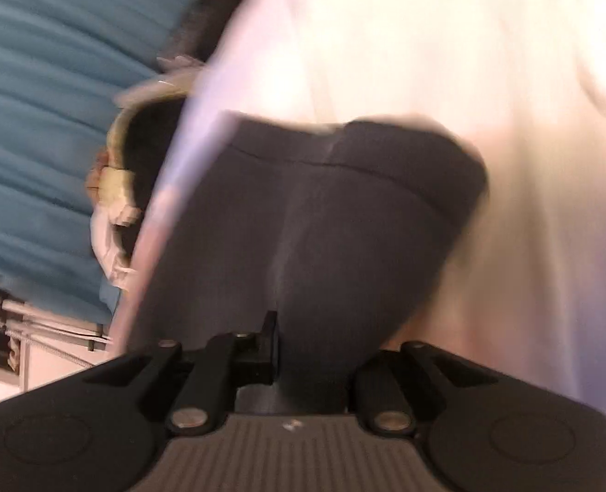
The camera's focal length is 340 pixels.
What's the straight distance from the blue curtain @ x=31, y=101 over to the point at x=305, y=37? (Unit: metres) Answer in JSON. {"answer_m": 1.298}
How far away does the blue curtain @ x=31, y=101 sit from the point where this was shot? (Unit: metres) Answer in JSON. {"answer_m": 0.921}
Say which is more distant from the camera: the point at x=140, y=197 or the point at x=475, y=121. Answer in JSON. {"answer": "point at x=140, y=197"}
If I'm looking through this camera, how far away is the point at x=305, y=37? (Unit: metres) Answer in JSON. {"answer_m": 0.238}
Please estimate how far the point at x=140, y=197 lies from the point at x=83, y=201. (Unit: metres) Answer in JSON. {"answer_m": 0.578}
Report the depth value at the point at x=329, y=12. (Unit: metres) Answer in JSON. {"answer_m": 0.222}
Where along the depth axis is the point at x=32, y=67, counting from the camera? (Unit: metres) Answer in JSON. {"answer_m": 0.869}
